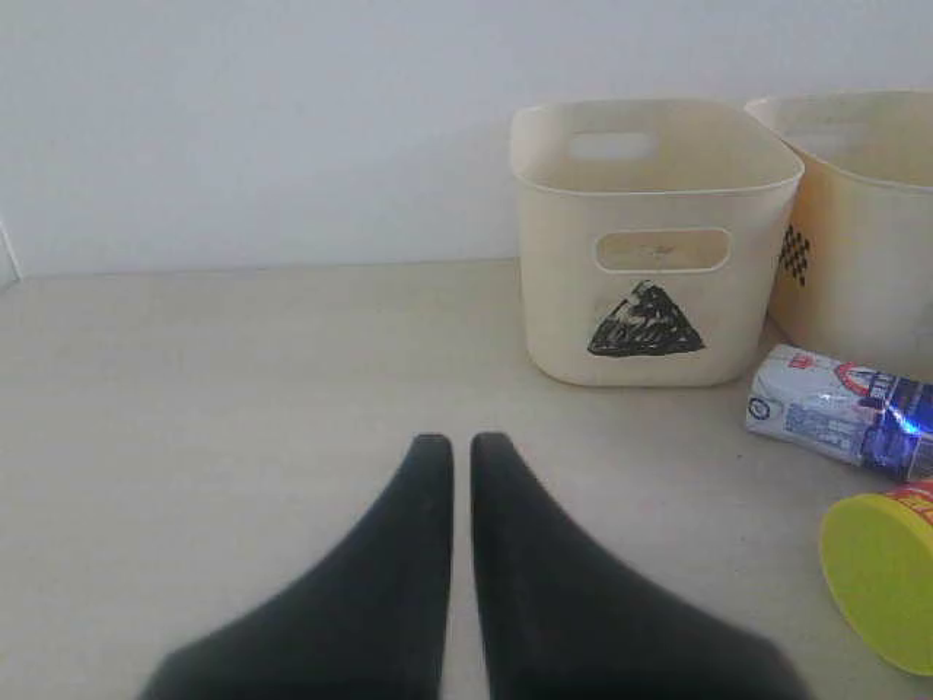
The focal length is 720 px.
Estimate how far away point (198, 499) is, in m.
0.40
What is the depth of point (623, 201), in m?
0.40
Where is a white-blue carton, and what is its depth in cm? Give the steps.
Pixel: (831, 411)
Opposite edges: (833, 458), (858, 367)
Apparent span = sqrt((858 - 833)^2 + (458 - 367)^2) = 94 px
True span ≈ 5.2 cm
Depth = focal length * true span / apparent span = 720 * 5.2 / 94 = 39.8 cm
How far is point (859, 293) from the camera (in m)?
0.43
